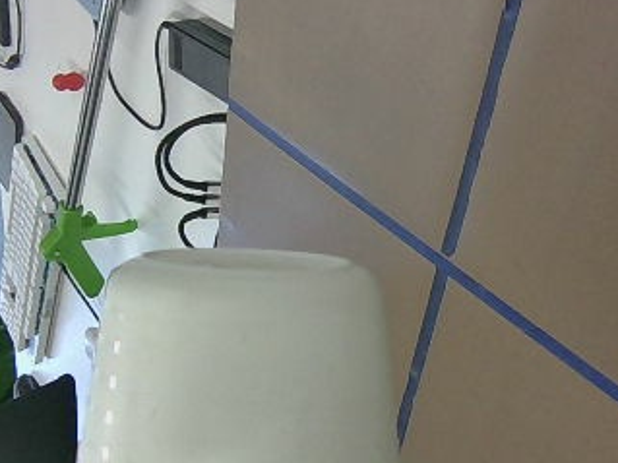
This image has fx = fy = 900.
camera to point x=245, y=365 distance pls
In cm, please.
Its depth is about 16.7 cm.
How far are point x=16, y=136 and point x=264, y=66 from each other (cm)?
approx 73.9 cm
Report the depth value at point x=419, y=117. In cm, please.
55.4 cm from the camera.
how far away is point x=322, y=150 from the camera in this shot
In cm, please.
About 63.8 cm from the camera.
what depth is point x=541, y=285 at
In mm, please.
About 515 mm.
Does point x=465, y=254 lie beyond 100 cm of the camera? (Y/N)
N
